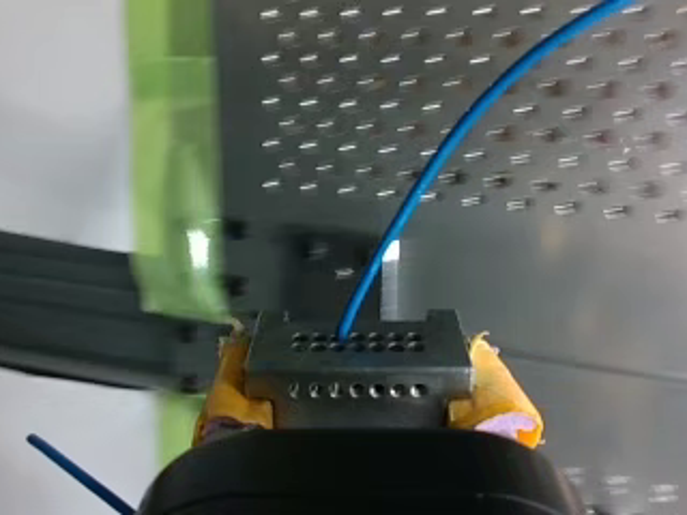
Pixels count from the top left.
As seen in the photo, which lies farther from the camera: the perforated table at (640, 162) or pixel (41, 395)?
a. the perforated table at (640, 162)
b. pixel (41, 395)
b

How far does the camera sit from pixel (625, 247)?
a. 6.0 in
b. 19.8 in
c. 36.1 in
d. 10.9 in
d

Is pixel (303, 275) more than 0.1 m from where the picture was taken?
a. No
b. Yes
b

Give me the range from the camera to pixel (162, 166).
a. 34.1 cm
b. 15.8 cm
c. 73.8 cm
a

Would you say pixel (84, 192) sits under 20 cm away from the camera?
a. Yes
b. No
b

